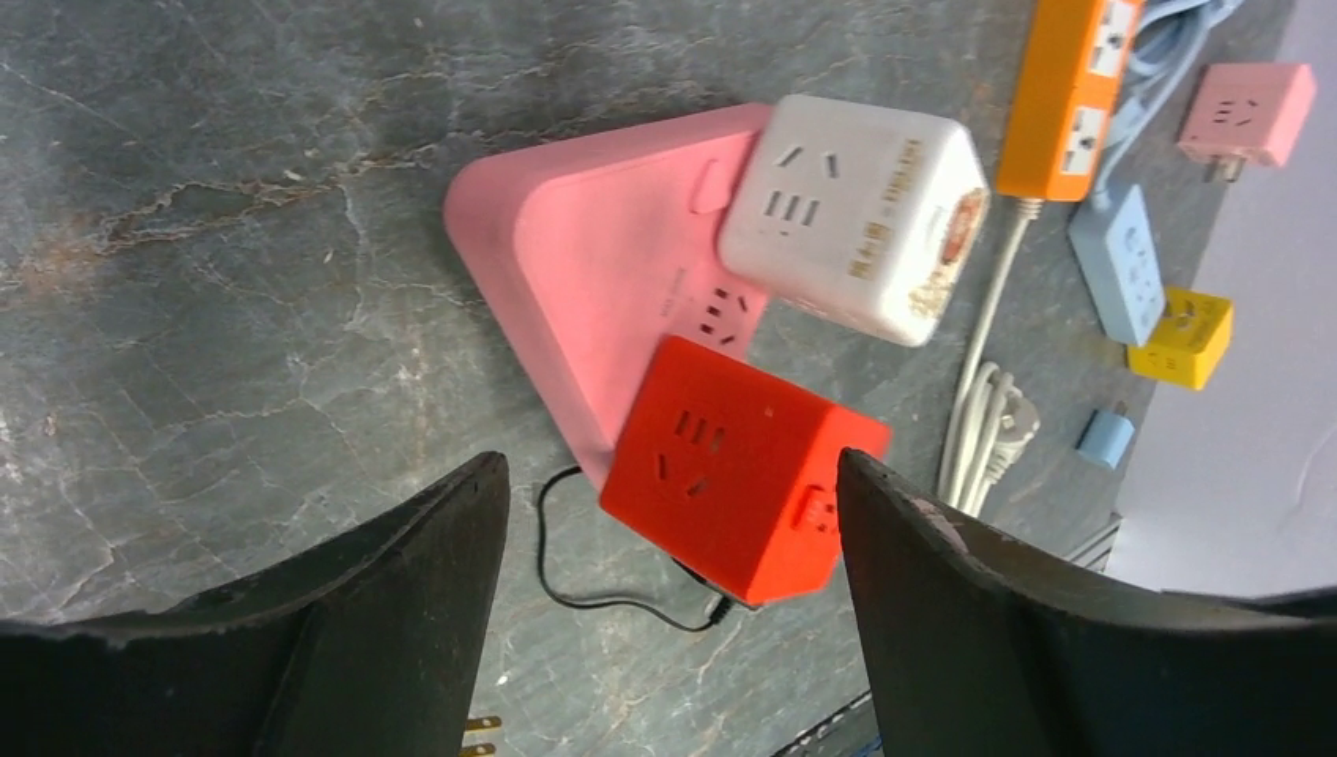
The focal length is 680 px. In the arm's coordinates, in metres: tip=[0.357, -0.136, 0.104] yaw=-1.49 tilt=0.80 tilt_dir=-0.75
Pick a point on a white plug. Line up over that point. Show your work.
White plug: pixel (861, 201)
Going straight down, the gripper lands at: (536, 380)
Error right in the image ~ 0.074 m
Error up in the image ~ 0.050 m
Image right, in the arm's axes = (cos(yaw), sin(yaw)) = (cos(-1.49), sin(-1.49)) = (0.081, -0.997)
Image up, in the arm's axes = (-sin(yaw), cos(yaw)) = (0.997, 0.081)
Move = error right * image right + error up * image up = 0.074 * (0.081, -0.997) + 0.050 * (0.997, 0.081) = (0.056, -0.070) m
New position = tip + move = (0.357, -0.136) + (0.056, -0.070) = (0.413, -0.206) m
Distance to move = sqrt(0.056**2 + (-0.070)**2) = 0.090 m
Already lined up (within 0.02 m)? 0.090 >= 0.02, so no
